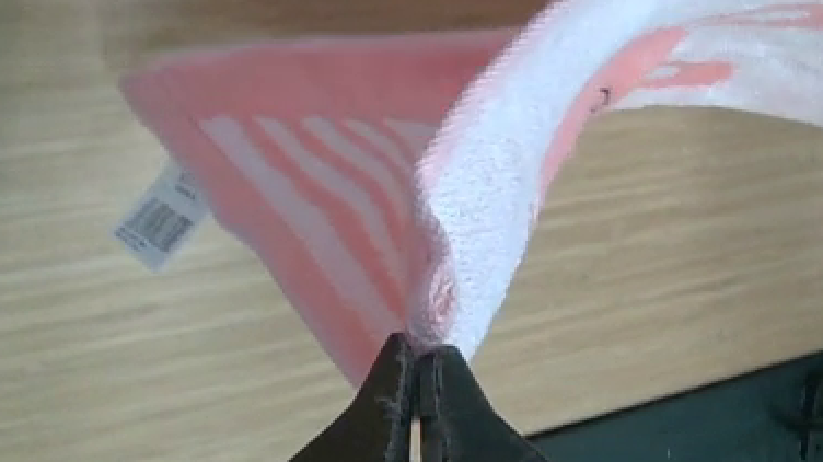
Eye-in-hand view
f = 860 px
[INFO] grip width for the small white tag at 169,213: 1.0 inches
[INFO] estimated depth of the small white tag at 169,213: 13.7 inches
[INFO] max dimension of the small white tag at 169,213: 1.4 inches
